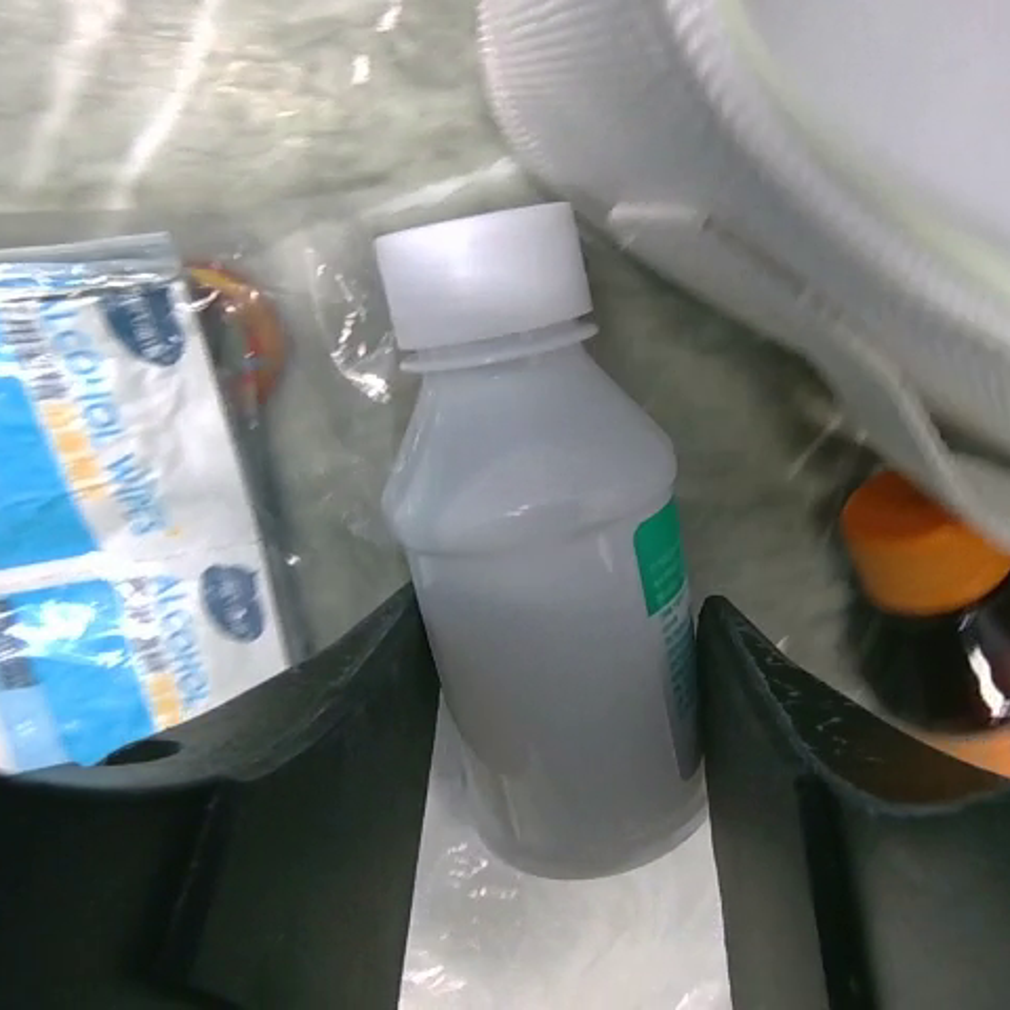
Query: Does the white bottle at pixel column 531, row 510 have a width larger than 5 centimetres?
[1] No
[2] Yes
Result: [1] No
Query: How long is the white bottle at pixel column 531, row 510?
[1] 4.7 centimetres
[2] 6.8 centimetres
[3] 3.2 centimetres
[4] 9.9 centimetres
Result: [4] 9.9 centimetres
